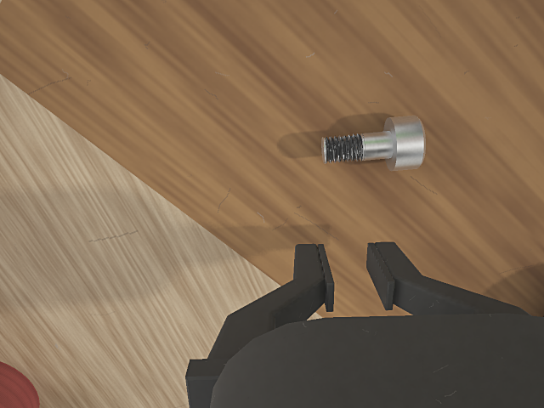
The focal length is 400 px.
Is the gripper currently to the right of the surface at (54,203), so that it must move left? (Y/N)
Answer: Y
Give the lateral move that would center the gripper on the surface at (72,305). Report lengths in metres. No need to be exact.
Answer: 0.12 m left
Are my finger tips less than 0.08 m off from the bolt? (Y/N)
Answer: Y
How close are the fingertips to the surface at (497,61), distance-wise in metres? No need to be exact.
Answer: 0.09 m
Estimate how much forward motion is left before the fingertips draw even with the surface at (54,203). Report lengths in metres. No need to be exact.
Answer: 0.02 m
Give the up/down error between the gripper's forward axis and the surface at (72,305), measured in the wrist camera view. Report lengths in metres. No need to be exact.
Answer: 0.04 m down
